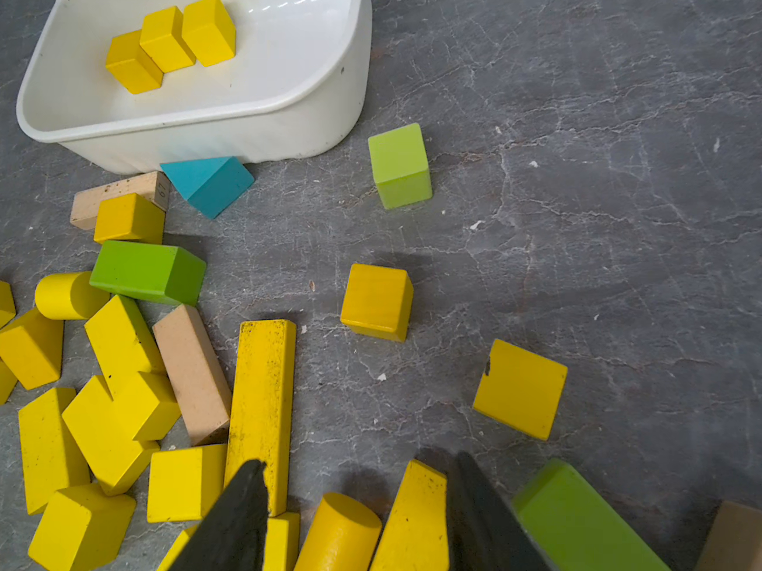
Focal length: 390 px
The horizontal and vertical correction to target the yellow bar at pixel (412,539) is 26 millimeters right and 90 millimeters down.
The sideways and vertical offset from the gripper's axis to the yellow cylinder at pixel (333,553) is 9 millimeters left and 91 millimeters down.
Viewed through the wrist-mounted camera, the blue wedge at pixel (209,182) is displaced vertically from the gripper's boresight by 20 millimeters up.
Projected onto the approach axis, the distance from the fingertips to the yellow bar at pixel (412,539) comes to 42 millimeters.
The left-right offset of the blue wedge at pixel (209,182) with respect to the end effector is 93 millimeters left.
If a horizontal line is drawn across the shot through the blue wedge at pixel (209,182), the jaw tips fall below it.
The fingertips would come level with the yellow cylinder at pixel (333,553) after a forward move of 37 millimeters.
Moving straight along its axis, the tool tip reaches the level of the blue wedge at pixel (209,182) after 186 millimeters.
